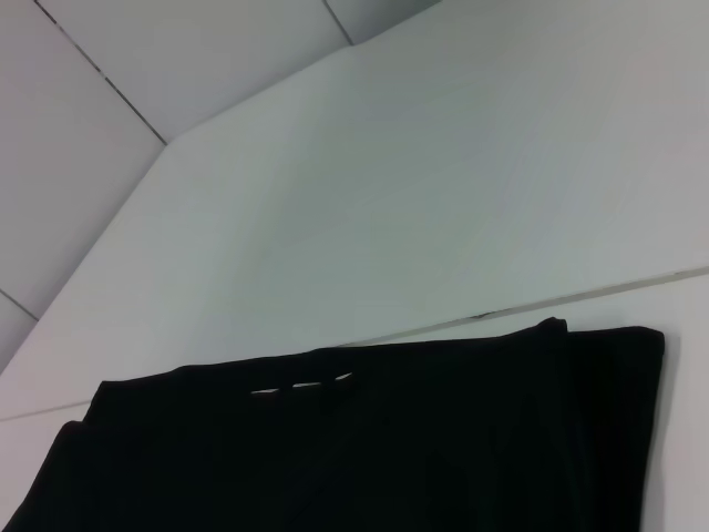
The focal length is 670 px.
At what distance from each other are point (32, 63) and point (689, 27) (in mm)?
901

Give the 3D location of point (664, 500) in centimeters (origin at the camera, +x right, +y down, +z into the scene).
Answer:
(12.9, 9.9, 28.9)

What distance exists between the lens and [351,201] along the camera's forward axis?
64.8 centimetres

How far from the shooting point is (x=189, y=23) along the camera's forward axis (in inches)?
40.20

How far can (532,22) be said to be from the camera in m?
0.693

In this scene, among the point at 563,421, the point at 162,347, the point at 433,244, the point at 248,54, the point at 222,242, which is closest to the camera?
the point at 563,421

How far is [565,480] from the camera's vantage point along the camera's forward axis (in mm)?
317

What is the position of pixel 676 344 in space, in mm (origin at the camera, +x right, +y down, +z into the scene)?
(157, 37, 338)

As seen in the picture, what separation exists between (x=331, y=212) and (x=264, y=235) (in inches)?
3.62

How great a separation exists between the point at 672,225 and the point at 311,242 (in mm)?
333

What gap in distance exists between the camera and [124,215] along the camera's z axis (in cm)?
105.0

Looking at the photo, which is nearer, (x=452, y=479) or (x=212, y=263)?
(x=452, y=479)

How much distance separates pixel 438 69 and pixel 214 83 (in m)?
0.472

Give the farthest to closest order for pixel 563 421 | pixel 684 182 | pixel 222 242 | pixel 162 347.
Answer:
pixel 222 242 → pixel 162 347 → pixel 684 182 → pixel 563 421

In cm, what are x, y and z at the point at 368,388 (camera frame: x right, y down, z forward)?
(0.5, 7.9, 44.3)

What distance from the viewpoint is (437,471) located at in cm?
36.5

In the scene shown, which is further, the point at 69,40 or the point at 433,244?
the point at 69,40

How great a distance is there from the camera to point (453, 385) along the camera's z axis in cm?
39.9

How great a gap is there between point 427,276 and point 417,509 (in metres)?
0.185

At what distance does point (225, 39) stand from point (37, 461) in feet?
2.180

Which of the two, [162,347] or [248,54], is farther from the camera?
[248,54]

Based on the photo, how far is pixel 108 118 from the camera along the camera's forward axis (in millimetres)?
1106

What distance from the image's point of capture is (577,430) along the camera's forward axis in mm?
331
